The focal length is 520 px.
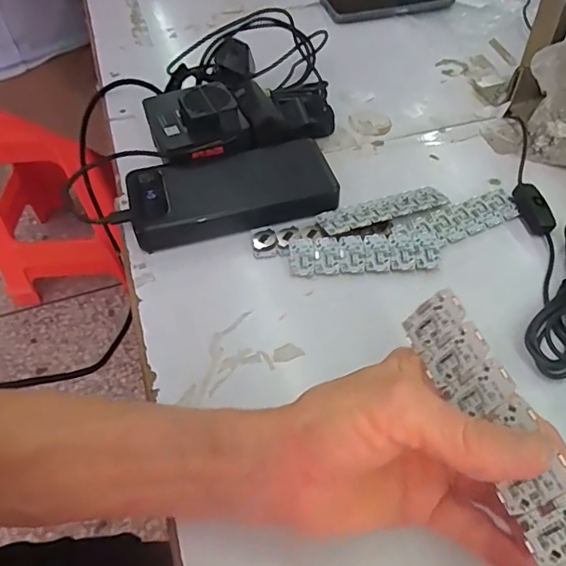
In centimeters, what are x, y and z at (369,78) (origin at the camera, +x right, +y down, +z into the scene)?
(9.5, -22.2, 55.2)

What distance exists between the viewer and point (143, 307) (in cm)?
36.2

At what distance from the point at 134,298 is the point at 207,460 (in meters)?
0.167

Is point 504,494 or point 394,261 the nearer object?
point 504,494

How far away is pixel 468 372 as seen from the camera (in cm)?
20.8

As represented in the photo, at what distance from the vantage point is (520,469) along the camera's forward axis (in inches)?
6.90

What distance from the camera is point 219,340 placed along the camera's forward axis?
336 mm

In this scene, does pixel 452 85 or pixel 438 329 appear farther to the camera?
pixel 452 85

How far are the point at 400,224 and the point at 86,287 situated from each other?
1.193 metres

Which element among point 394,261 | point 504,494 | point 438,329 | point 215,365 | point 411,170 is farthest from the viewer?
point 411,170

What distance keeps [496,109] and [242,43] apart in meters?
0.254

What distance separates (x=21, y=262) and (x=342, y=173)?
1.052m

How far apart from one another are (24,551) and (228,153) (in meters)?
0.389

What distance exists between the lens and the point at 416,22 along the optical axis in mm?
629

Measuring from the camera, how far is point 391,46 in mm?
592

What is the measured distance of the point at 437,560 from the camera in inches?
10.27

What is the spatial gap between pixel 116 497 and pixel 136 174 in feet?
0.812

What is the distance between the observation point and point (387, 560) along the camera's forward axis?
25.5cm

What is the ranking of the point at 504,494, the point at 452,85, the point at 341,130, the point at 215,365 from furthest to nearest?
the point at 452,85 > the point at 341,130 > the point at 215,365 > the point at 504,494

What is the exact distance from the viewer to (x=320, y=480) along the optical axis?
0.670ft

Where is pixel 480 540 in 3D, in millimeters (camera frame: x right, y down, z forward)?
(80, 105, 208)

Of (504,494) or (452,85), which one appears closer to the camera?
(504,494)

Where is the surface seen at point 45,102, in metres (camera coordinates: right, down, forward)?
(-0.435, -0.332, 0.987)
